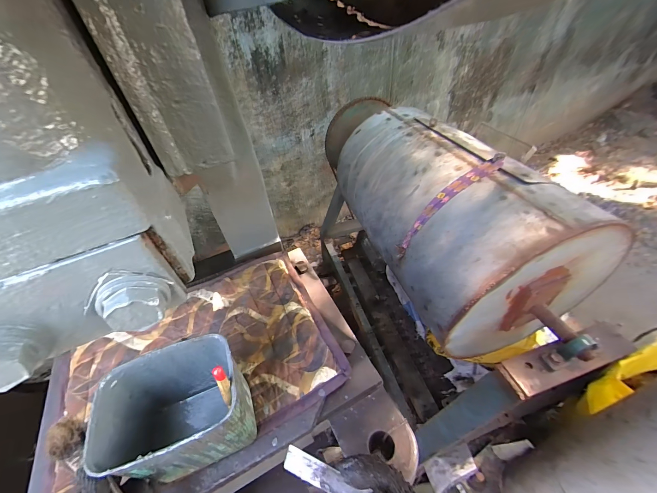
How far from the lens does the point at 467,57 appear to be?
1727 mm

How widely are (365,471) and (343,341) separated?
10.26 inches

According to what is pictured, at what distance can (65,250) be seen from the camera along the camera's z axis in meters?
0.201

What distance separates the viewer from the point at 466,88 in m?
1.921

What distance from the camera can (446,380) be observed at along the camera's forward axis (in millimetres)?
1223

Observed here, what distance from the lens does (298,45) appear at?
53.51 inches

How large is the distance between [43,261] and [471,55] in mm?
2234

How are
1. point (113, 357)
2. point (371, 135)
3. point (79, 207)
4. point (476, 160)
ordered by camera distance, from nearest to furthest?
point (79, 207) < point (113, 357) < point (476, 160) < point (371, 135)

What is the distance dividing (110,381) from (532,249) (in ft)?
2.253

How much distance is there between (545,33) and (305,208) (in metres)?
1.810

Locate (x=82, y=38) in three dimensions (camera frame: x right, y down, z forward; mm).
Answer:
(-212, -179, 238)

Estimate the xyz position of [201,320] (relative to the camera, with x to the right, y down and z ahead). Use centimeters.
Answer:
(-26.1, 15.1, 56.7)

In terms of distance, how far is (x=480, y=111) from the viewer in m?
2.134

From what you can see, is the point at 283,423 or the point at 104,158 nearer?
the point at 104,158

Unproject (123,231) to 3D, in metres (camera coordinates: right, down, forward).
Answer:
(-0.156, -0.012, 0.211)

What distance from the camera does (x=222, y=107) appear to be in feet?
1.340

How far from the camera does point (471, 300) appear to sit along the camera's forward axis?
0.573 m

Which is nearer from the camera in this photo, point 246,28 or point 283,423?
point 283,423

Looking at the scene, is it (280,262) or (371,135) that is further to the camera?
(371,135)

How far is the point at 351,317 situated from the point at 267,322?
1.048 m

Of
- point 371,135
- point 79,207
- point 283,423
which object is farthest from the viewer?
point 371,135

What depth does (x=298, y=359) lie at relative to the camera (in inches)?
19.53

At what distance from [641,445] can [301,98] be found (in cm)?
167.4
